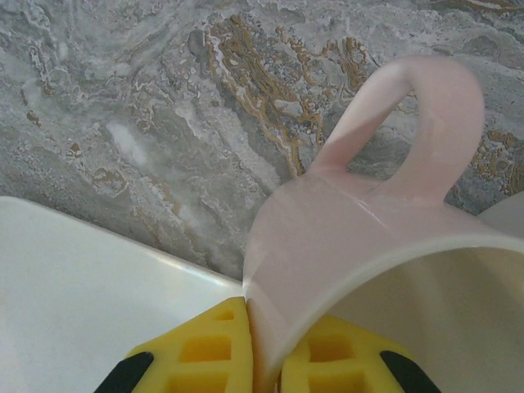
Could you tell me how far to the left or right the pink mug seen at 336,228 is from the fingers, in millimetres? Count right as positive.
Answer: 17
